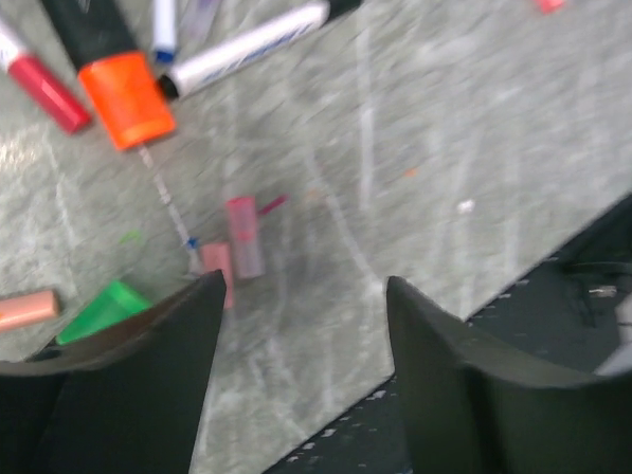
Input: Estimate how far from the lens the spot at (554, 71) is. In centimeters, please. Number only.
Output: 31.0
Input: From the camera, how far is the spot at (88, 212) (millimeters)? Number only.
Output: 178
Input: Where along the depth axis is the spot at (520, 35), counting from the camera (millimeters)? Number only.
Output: 290
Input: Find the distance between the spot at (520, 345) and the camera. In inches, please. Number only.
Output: 12.2
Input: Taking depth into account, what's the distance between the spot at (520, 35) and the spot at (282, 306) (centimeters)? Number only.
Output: 25.4
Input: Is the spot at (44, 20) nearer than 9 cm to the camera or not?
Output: no
